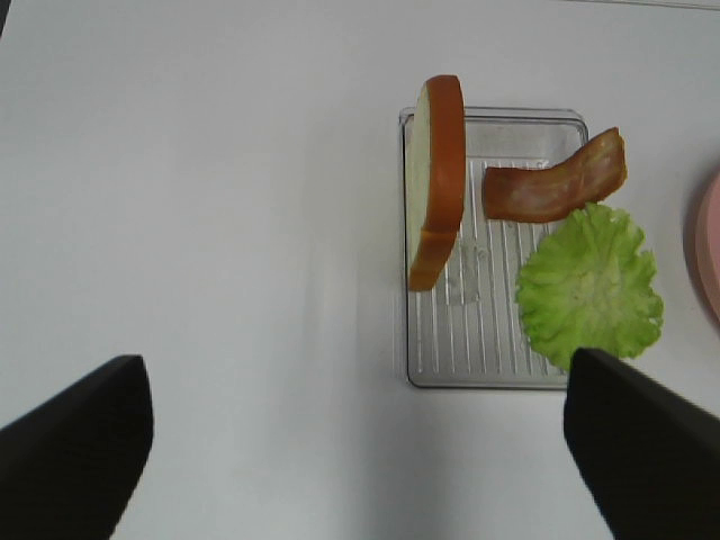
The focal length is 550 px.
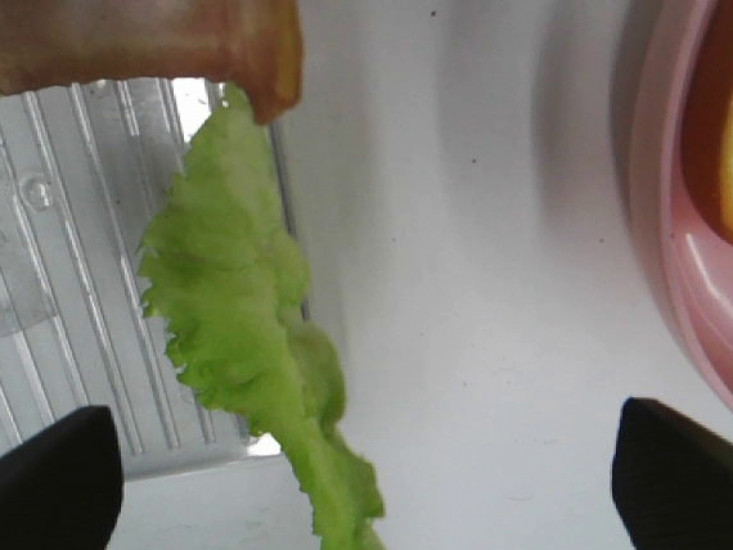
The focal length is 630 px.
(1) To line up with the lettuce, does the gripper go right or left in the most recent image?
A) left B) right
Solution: A
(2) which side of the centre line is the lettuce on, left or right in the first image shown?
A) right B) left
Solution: A
